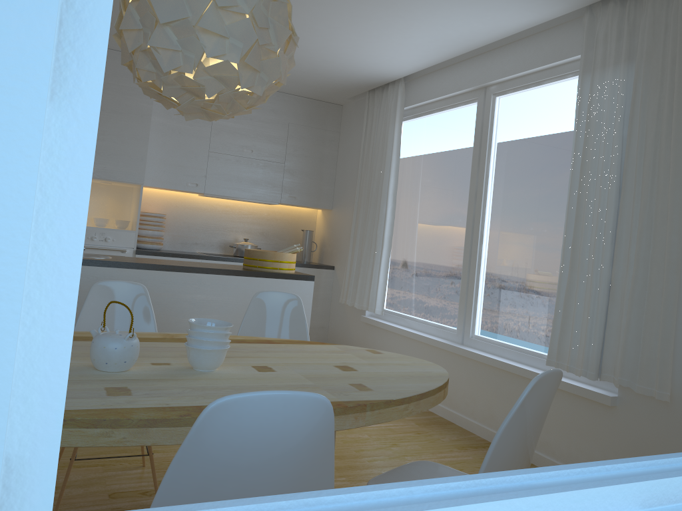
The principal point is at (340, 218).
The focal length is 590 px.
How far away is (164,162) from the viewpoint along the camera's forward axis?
18.4ft

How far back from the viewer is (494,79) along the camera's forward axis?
422 centimetres

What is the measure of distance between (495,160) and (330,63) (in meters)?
1.67

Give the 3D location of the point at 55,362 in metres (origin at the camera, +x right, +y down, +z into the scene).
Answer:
(-0.17, 0.08, 0.34)

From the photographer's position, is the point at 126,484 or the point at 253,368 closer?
the point at 253,368

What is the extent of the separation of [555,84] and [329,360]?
2509 mm

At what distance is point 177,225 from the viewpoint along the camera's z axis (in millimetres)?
6064

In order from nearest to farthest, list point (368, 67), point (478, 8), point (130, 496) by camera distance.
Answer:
point (130, 496)
point (478, 8)
point (368, 67)

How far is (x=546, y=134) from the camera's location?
3.84 meters

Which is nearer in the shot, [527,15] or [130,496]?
[130,496]

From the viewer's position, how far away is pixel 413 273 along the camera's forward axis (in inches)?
198

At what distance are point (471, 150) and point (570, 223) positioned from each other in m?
1.31

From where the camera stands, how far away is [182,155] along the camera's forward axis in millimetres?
5695

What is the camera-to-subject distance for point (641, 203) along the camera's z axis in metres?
2.97

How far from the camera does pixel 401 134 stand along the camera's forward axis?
215 inches

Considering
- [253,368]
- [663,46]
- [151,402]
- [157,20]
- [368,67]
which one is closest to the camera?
[151,402]

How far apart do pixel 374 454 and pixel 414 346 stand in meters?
1.43

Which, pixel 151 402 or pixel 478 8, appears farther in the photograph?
pixel 478 8

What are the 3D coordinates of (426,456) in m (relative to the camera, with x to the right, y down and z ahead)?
(0.50, 1.40, 3.46)

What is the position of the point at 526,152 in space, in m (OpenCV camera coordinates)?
(1.25, -0.45, 3.99)

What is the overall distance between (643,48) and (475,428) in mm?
2567

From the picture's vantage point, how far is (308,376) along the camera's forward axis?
202 centimetres

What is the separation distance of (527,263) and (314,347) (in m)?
1.88
